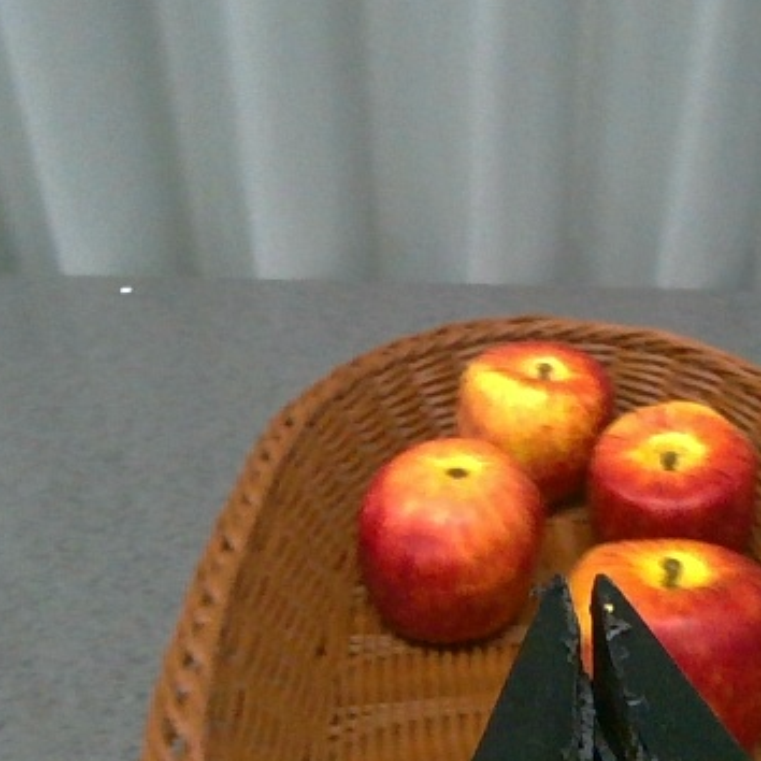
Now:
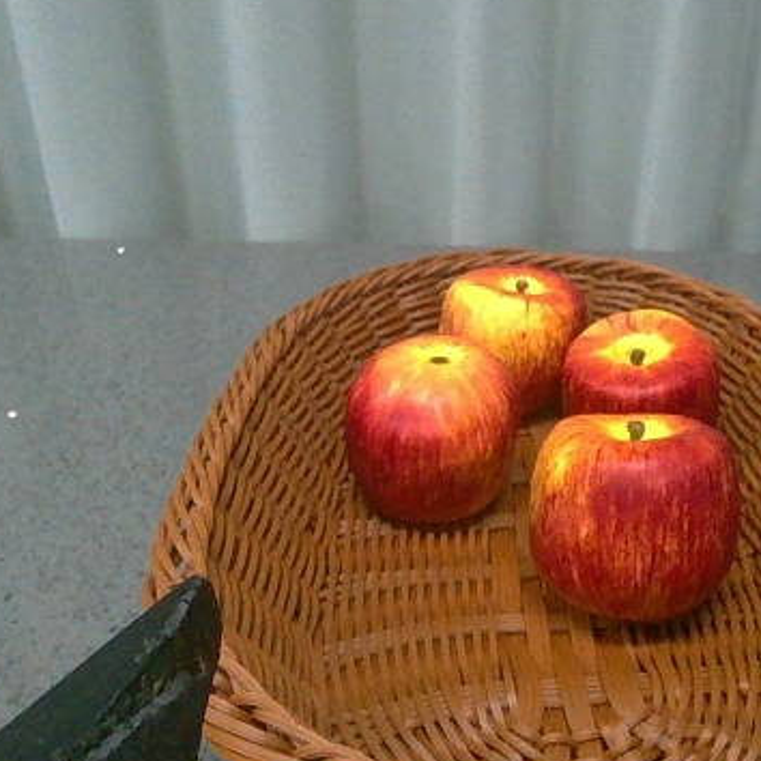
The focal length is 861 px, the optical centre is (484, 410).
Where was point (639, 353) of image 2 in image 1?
[672, 456]
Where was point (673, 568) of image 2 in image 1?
hidden
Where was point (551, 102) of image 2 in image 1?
[572, 133]
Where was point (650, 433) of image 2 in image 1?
[687, 575]
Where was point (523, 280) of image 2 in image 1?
[546, 362]
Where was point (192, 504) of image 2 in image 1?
[189, 659]
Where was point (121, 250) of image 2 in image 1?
[126, 290]
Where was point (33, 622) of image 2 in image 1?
[26, 757]
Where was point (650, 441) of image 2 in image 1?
[688, 590]
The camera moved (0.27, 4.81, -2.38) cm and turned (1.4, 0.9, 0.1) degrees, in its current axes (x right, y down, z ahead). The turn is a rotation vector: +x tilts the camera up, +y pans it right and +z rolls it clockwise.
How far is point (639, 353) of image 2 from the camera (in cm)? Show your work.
In image 1: (672, 456)
Lens distortion: small
Without the rotation = (672, 456) rotated by (-1.4, -0.9, -0.1) degrees = (658, 477)
Disparity in y = 477 − 353 = 124 px
Pixels from centre = 477 − 410 = 67 px
Depth = (focal length × move down − pixels from centre × move ahead) / disparity = (861 × 4.81 − 67 × (-2.38)) / 124 = (4141.41 − (-159.46)) / 124 = 4300.87 / 124 = 34.7 cm
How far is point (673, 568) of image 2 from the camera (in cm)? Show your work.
In image 1: hidden, so can't triangulate
Depth by eye ≈ 26.1 cm
